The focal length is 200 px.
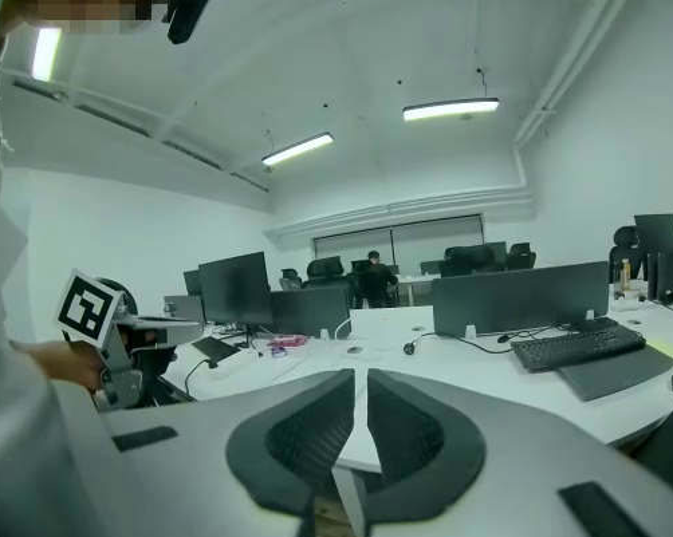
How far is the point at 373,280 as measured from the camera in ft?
8.41

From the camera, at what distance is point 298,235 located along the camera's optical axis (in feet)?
14.73

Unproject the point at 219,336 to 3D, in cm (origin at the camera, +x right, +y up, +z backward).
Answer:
(-72.6, -41.4, -114.4)

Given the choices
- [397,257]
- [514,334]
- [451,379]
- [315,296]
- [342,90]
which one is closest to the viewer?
[451,379]

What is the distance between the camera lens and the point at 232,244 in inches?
141.24

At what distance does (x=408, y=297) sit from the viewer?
3.25 metres

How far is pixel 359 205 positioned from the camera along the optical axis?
3.71 metres

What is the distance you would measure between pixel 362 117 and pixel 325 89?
2.590 feet

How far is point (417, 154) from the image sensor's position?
314.3 centimetres

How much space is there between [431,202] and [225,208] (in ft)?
12.13

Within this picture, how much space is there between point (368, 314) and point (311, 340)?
1.670 feet

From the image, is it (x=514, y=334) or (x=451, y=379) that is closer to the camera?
(x=451, y=379)

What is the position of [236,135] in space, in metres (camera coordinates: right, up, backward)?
(-1.732, 2.214, -2.944)

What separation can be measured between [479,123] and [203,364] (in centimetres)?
448.1

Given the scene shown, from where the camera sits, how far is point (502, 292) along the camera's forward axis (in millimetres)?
617

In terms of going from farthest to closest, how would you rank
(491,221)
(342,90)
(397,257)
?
(397,257) > (491,221) > (342,90)

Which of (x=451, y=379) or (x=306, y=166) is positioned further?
(x=306, y=166)

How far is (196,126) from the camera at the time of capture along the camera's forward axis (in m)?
2.52

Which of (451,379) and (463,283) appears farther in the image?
(463,283)

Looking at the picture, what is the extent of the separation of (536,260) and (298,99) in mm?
4646

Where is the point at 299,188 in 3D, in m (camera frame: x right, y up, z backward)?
(-0.822, 1.740, -4.245)

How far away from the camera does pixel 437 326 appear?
29.00 inches

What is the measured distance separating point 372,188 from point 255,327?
10.617 ft
